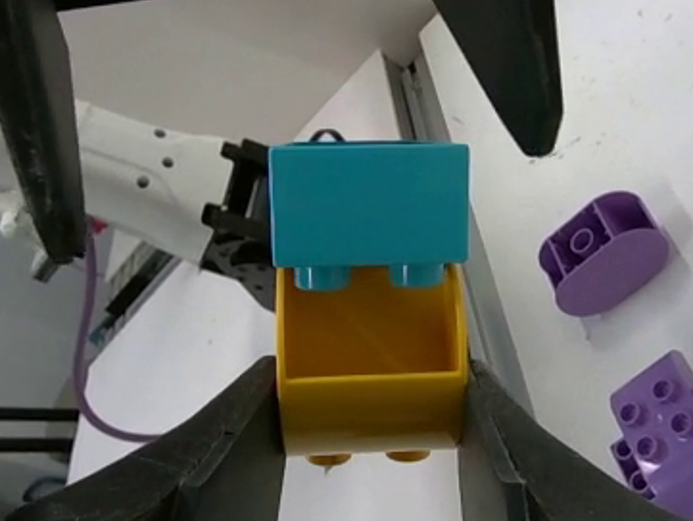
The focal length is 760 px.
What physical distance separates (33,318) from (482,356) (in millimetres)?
2603

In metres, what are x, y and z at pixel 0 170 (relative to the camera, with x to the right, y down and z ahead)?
(-0.194, -0.051, 0.438)

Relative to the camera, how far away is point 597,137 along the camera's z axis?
0.453 meters

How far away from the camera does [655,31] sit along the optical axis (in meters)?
0.452

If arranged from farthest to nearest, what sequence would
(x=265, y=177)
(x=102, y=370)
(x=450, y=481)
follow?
(x=102, y=370) > (x=265, y=177) > (x=450, y=481)

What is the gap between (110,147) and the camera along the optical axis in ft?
1.467

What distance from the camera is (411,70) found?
73.3 cm

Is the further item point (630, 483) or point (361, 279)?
point (630, 483)

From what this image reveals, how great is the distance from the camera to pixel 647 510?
0.235ft

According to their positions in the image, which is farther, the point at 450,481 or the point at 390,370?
the point at 450,481

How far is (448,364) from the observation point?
0.429 ft

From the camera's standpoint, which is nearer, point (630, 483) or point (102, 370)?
point (630, 483)

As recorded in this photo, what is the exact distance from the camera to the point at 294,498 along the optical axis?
541 millimetres

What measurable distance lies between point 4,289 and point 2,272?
62 mm

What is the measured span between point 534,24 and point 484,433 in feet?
0.269

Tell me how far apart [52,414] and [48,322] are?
1294mm

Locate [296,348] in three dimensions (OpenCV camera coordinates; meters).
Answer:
(-0.008, 0.015, 0.130)

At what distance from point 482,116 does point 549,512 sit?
1.697 ft

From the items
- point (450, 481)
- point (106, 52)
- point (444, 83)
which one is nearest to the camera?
point (450, 481)

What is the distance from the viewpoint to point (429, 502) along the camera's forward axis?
0.429 m

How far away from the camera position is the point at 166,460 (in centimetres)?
9.3

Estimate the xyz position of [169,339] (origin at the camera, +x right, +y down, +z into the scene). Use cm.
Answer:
(-19.9, 9.0, 87.2)
